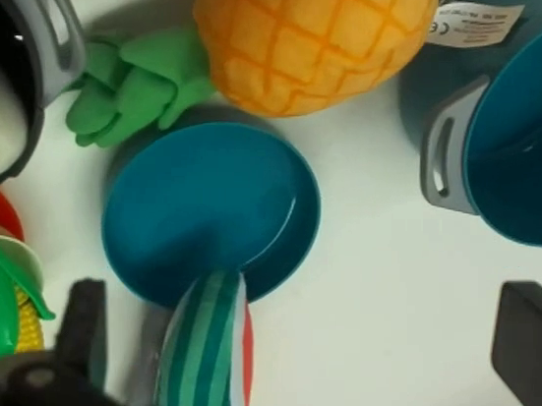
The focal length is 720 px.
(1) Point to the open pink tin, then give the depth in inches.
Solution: The camera can't see the open pink tin from here.
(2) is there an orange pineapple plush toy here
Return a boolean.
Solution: true
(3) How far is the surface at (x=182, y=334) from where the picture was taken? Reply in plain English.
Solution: It's 14.2 inches away.
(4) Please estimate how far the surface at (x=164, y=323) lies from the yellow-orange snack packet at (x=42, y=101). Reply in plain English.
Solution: This image doesn't seem to have a yellow-orange snack packet in it.
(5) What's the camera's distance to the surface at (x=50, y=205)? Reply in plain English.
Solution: It's roughly 14.5 inches from the lens.
